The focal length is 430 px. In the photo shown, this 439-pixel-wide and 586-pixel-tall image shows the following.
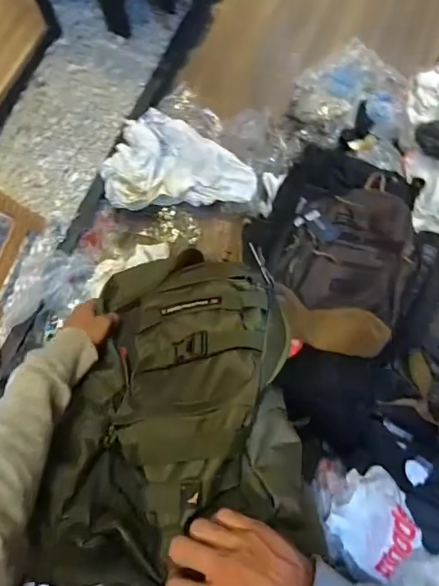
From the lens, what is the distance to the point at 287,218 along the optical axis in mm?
1323

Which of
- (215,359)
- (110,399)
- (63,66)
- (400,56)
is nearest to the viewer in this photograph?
(215,359)

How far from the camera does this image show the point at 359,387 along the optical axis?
3.828 ft

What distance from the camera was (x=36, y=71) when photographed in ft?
5.015

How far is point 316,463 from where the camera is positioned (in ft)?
4.253

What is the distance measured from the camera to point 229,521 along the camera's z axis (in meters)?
0.396

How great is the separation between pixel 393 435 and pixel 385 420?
0.164ft

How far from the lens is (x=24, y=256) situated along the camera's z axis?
1386mm

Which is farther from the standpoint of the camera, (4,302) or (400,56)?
(400,56)

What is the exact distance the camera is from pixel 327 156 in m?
1.297

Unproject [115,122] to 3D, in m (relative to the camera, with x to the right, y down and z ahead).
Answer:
(-0.368, -0.602, 1.474)

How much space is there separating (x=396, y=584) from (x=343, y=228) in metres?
0.940

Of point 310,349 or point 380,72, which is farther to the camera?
point 380,72

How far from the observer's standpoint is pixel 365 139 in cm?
140.3

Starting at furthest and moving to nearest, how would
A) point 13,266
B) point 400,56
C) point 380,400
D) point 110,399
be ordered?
1. point 400,56
2. point 13,266
3. point 380,400
4. point 110,399

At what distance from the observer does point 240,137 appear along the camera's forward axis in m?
1.498

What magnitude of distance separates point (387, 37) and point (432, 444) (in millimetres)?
1597

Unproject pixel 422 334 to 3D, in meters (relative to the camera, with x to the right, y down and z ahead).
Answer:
(0.522, 0.103, 1.121)

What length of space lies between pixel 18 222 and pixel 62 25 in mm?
830

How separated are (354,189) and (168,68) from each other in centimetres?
85.9

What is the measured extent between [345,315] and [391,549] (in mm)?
624

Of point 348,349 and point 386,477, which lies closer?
point 348,349

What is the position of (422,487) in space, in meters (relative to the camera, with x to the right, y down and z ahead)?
(0.554, 0.525, 1.233)
